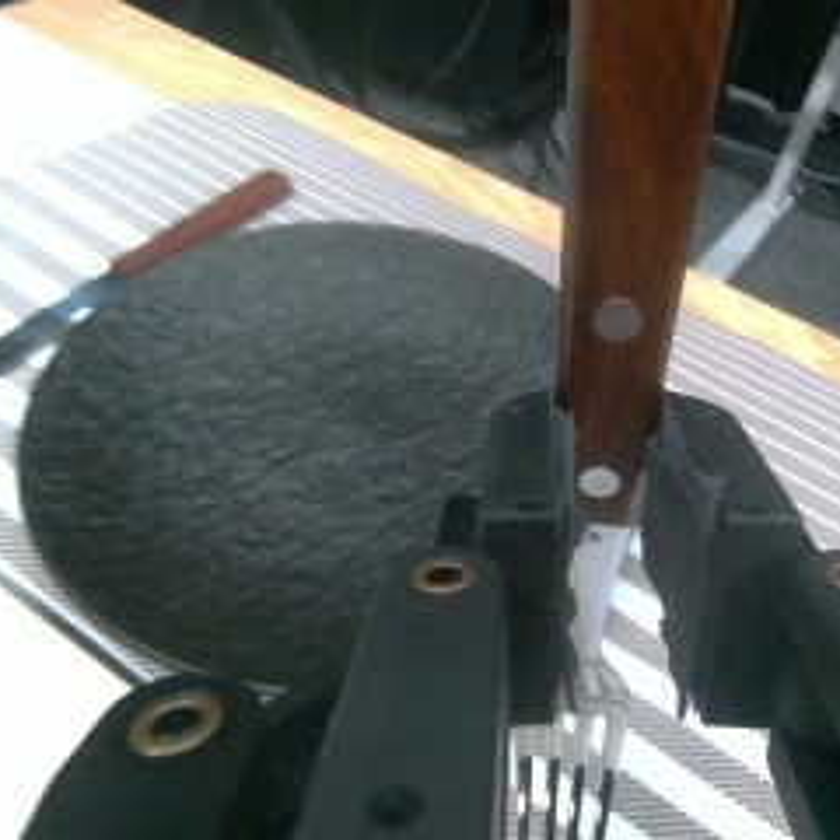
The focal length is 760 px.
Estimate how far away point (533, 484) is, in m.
0.080
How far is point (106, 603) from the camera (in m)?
0.207
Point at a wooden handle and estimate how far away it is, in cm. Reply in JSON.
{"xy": [649, 43], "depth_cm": 6.8}
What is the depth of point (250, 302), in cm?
30.3
